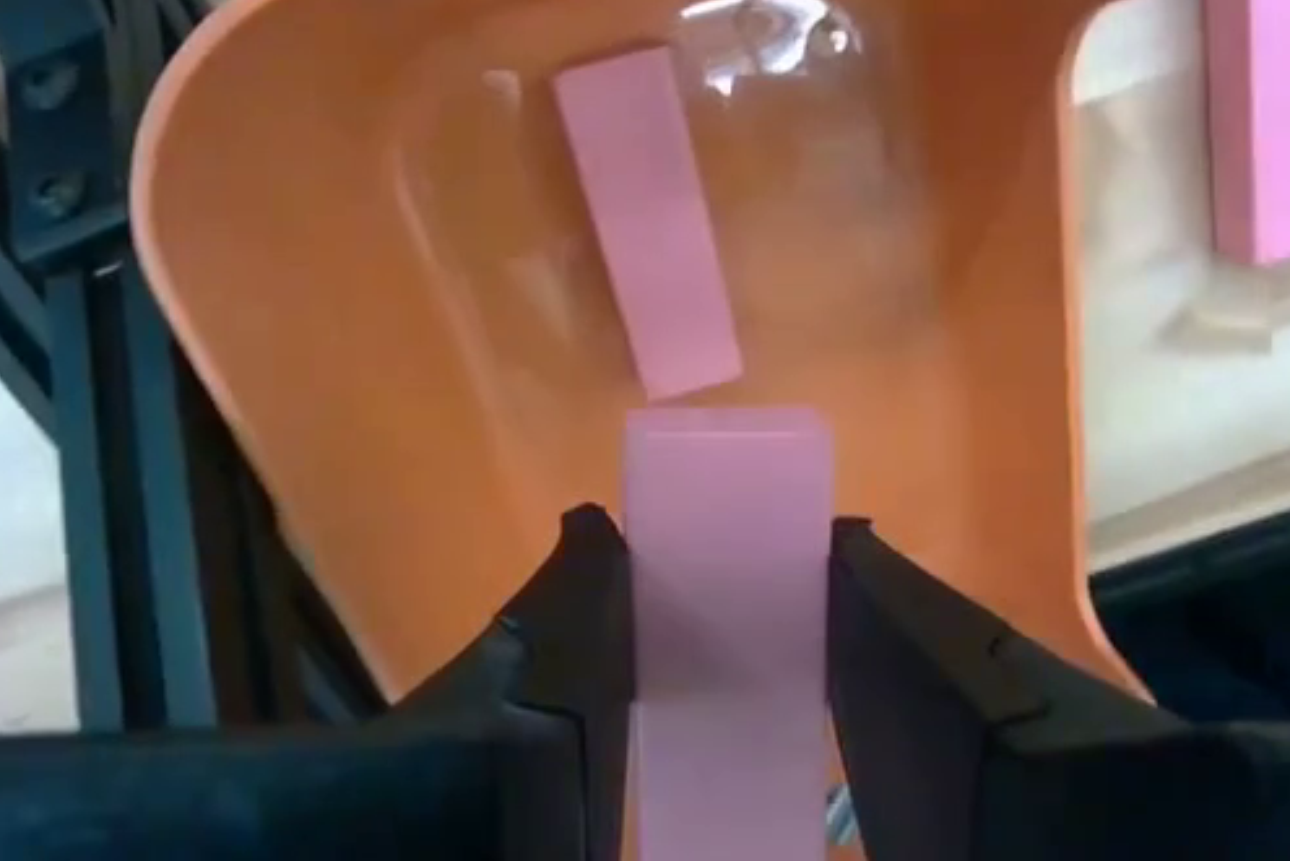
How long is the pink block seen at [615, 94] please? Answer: 2.9 inches.
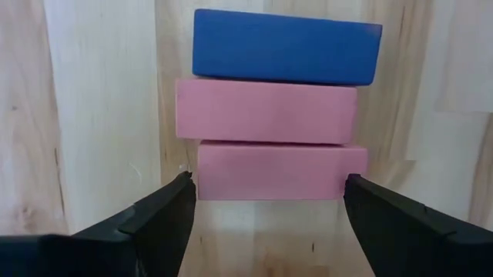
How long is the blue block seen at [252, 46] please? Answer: 2.9 inches.
